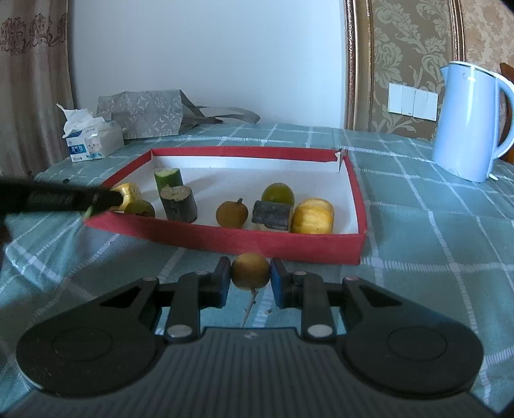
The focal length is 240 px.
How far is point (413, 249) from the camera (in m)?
0.20
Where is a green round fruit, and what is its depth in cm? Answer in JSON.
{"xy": [278, 195], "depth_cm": 24.1}
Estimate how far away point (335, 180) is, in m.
0.32
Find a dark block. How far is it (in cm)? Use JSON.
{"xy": [272, 215], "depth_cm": 20.5}
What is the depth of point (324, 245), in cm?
17.7
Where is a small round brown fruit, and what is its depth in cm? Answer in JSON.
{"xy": [251, 270], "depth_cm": 13.0}
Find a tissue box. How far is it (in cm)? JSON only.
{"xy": [93, 141], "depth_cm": 46.0}
